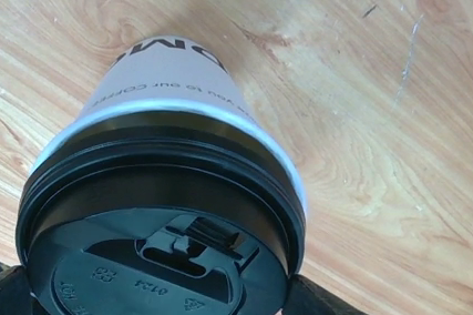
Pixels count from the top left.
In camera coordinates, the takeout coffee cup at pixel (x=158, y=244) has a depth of 0.129 m.
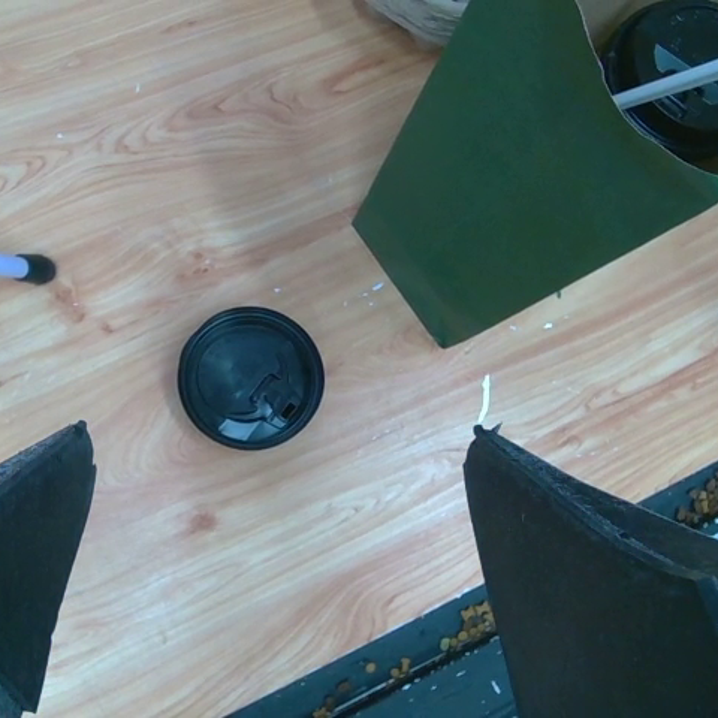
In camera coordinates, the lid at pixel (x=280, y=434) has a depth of 0.410 m.
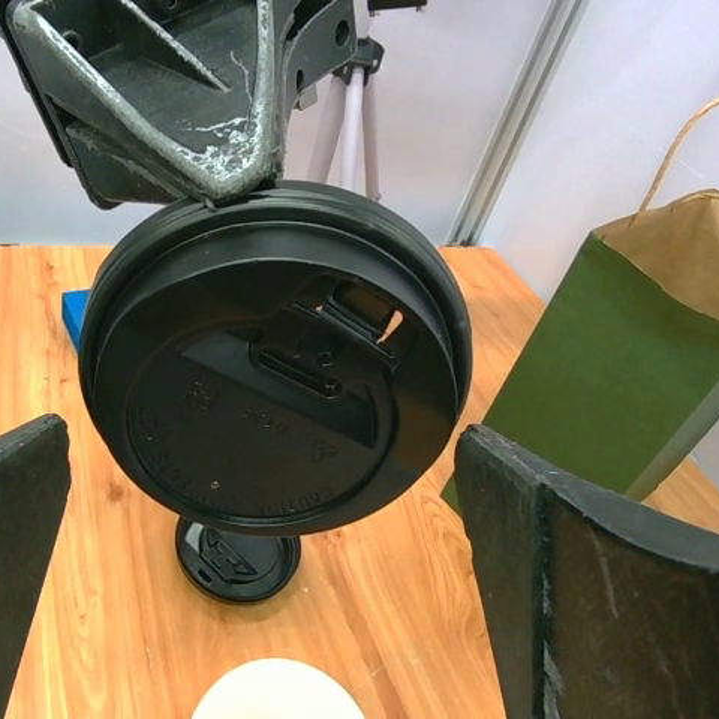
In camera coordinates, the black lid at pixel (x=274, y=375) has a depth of 0.132 m.
